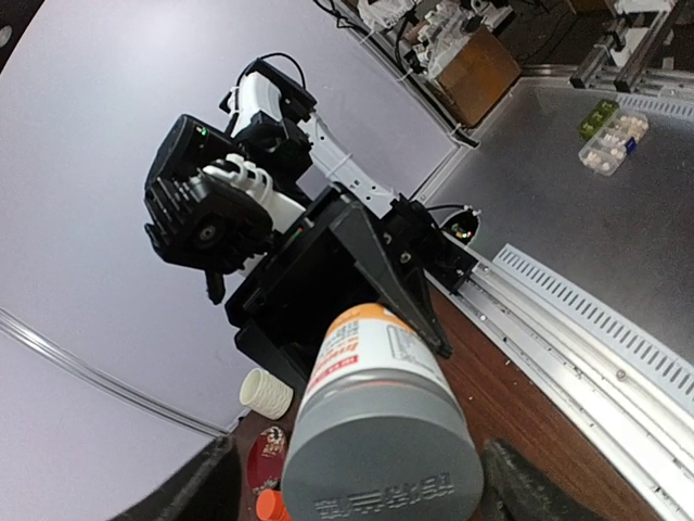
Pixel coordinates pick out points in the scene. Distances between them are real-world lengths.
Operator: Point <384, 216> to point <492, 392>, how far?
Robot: roughly 30.2 centimeters
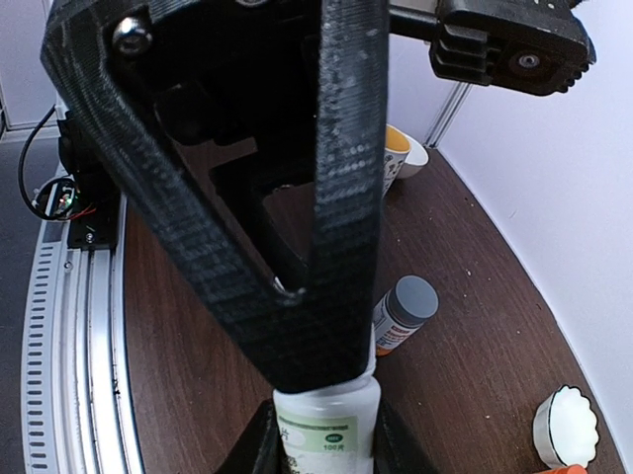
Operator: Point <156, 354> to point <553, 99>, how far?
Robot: roughly 80.2 centimeters
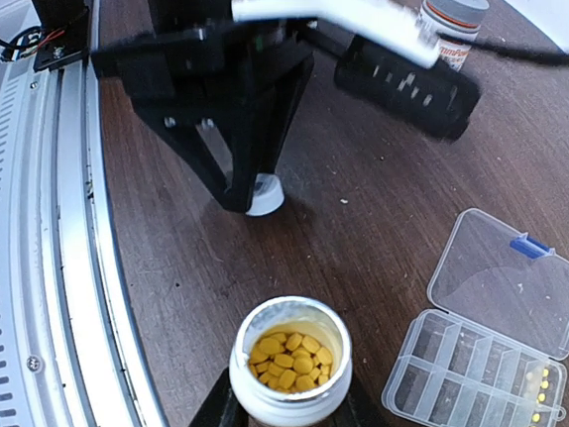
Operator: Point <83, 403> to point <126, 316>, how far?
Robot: roughly 6.3 centimeters
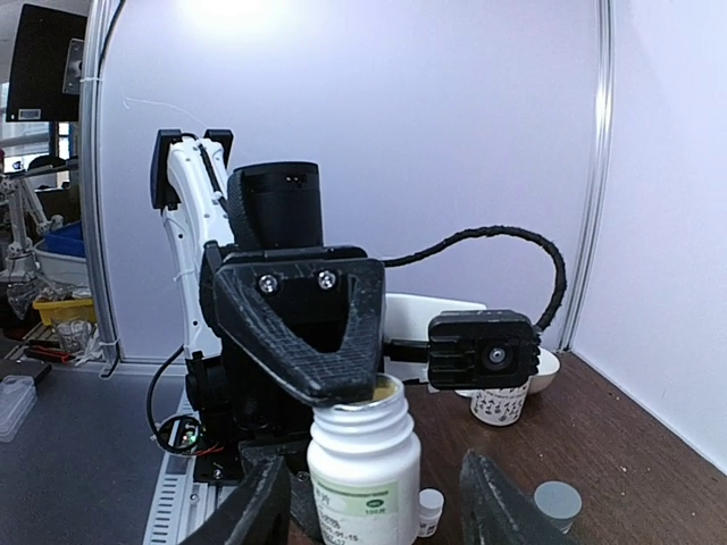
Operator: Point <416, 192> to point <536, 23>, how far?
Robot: roughly 45.0 centimeters
